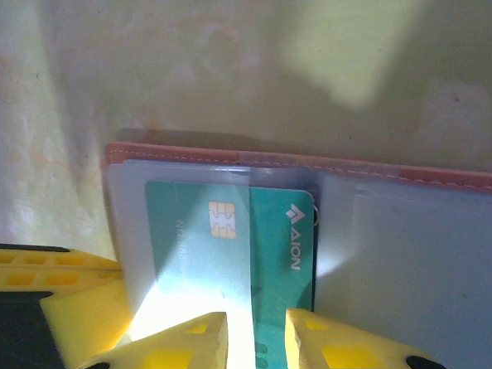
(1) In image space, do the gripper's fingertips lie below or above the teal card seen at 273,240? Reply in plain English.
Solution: The gripper's fingertips appear below the teal card seen at 273,240 in the picture.
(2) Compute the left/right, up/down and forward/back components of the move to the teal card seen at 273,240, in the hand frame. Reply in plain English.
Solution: To get to the teal card seen at 273,240: 0.00 metres right, 0.02 metres up and 0.01 metres forward.
